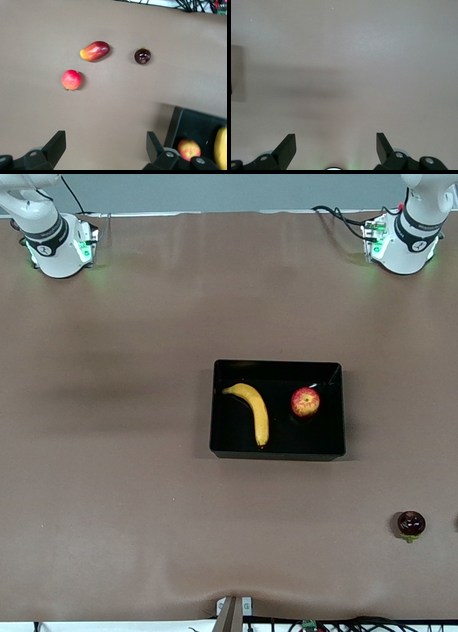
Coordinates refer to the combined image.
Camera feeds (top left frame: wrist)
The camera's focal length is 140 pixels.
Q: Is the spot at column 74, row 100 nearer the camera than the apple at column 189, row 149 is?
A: no
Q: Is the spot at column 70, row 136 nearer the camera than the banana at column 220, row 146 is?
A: no
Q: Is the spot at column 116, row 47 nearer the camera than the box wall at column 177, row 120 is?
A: no
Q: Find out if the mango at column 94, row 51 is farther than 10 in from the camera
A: yes
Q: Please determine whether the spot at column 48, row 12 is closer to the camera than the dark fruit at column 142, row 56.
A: no
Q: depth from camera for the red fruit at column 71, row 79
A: around 52.4 cm
